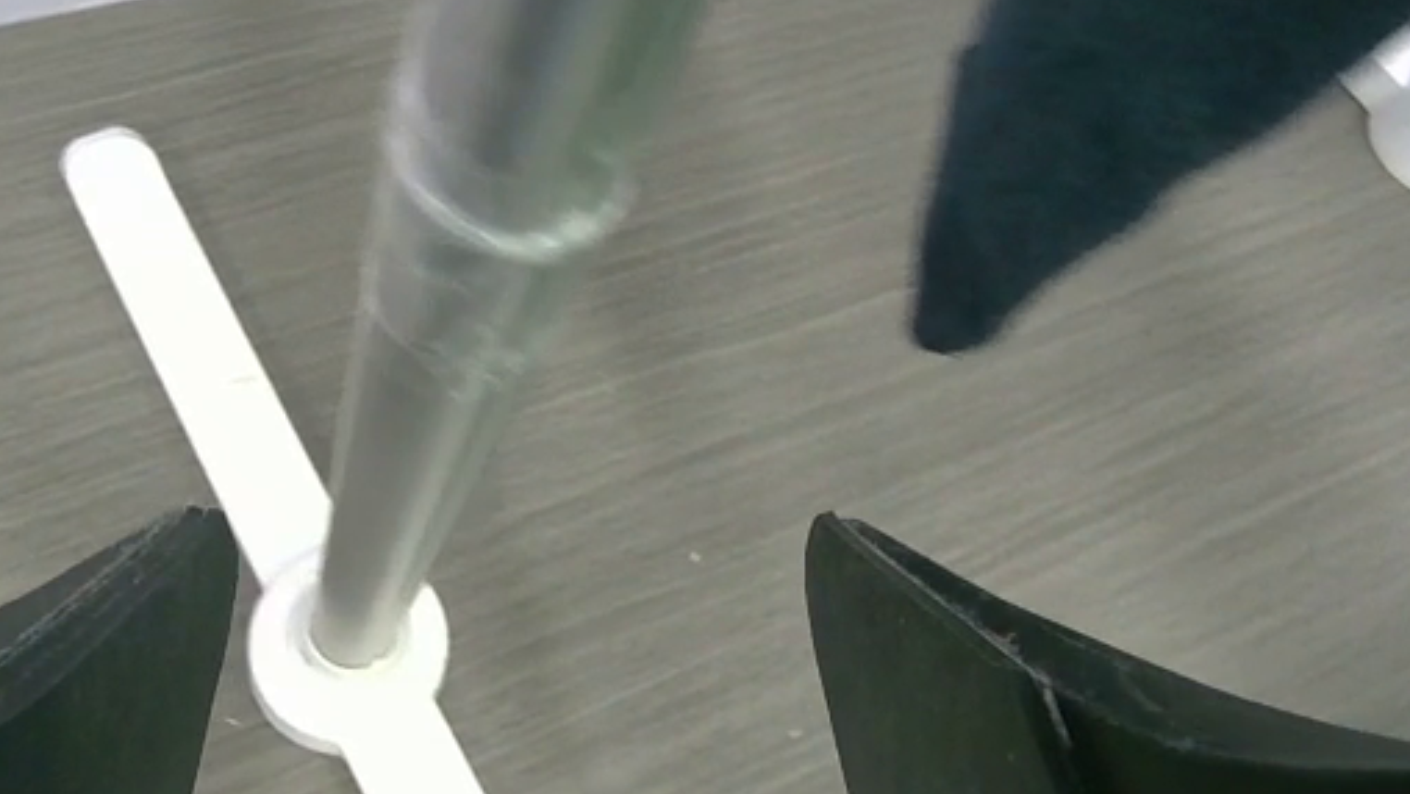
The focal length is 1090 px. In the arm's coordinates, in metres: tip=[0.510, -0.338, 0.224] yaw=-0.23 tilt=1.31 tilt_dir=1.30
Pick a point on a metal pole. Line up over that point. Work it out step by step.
Metal pole: pixel (487, 262)
Where the gripper would land: (425, 730)
Offset right in the image ≈ -0.010 m (measured parallel to the ground, though from here the point appears right of the landing spot)
Offset up in the image ≈ 0.016 m
Image right, in the arm's axes = (cos(yaw), sin(yaw)) = (cos(-0.23), sin(-0.23)) = (0.974, -0.228)
Image up, in the arm's axes = (-sin(yaw), cos(yaw)) = (0.228, 0.974)
Move = offset right · image right + offset up · image up = -0.010 · (0.974, -0.228) + 0.016 · (0.228, 0.974) = (-0.006, 0.018) m
Goal = tip + move = (0.510, -0.338) + (-0.006, 0.018) = (0.504, -0.320) m
Length of the move = √((-0.006)² + 0.018²) = 0.019 m
Lined up before the move (within 0.02 m)? 0.019 < 0.02, so yes
